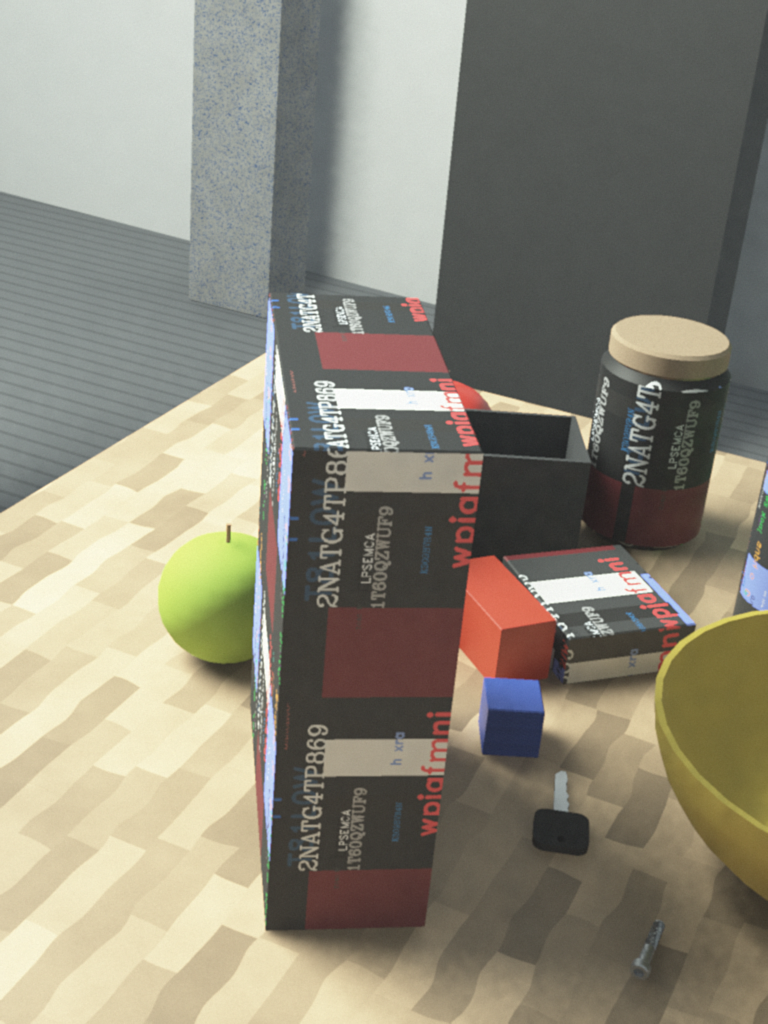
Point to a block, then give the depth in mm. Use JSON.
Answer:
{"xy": [511, 717], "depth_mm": 676}

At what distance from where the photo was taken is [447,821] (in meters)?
0.642

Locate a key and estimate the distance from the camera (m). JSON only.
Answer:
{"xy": [560, 825], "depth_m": 0.640}

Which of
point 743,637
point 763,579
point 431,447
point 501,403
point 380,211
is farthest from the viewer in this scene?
point 380,211

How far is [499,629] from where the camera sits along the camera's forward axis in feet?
2.369

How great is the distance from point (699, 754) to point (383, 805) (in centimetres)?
17.9

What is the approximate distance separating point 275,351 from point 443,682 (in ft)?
0.473

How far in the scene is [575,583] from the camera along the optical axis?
0.781m

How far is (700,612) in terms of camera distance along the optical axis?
0.821 metres

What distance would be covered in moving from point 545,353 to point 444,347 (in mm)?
214

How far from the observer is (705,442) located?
0.851 m

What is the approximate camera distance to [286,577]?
1.636 ft

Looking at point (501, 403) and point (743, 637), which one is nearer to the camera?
point (743, 637)

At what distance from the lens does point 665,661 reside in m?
0.641

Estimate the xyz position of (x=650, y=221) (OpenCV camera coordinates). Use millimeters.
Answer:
(482, -526, 2637)

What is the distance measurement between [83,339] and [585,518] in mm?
2430

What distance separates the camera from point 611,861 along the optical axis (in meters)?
0.627

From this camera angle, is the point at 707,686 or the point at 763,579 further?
the point at 763,579

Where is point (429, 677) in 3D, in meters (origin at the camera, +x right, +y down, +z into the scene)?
(0.016, 0.060, 0.525)
